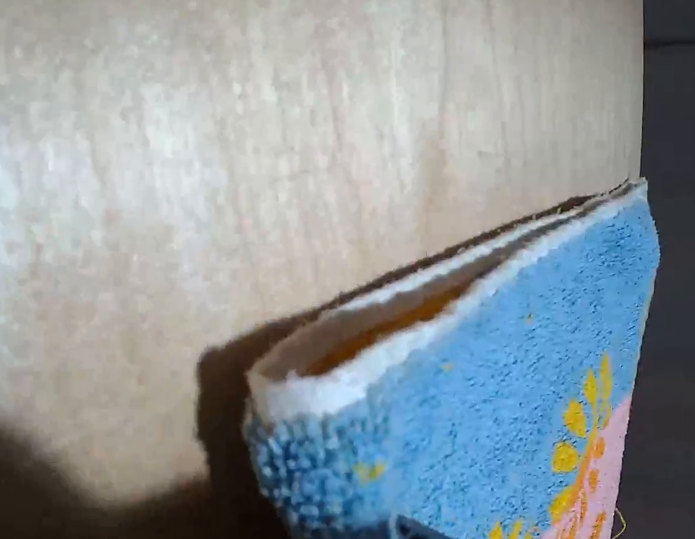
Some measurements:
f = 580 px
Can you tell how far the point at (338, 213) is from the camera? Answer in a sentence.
Along the camera's viewing axis, the point at (338, 213) is 106 millimeters out.
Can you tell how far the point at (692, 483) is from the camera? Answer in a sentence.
Along the camera's viewing axis, the point at (692, 483) is 807 millimeters out.
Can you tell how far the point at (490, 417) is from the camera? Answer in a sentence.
Along the camera's viewing axis, the point at (490, 417) is 145 millimeters out.
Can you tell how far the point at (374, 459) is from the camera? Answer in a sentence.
Along the camera's viewing axis, the point at (374, 459) is 86 millimeters out.
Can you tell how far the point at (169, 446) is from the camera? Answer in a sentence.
Along the camera's viewing axis, the point at (169, 446) is 79 millimeters out.
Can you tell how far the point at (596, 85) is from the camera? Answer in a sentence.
Along the camera's viewing axis, the point at (596, 85) is 222 millimeters out.
